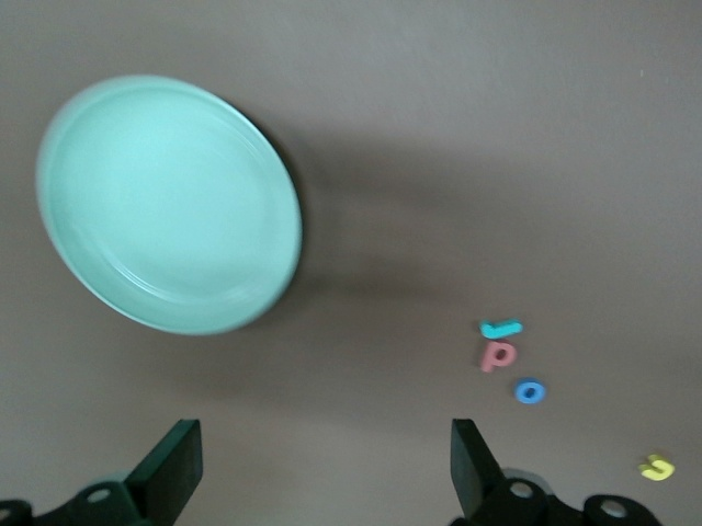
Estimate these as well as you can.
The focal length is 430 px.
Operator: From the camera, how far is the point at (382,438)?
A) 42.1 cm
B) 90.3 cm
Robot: A
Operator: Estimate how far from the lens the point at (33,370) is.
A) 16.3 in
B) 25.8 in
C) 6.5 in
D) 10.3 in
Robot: A
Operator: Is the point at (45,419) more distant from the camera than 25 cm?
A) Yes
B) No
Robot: A
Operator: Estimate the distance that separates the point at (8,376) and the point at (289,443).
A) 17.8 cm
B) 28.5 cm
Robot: B
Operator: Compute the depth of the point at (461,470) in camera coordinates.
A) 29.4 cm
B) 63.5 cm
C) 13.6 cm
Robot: C
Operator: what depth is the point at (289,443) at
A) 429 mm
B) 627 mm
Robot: A
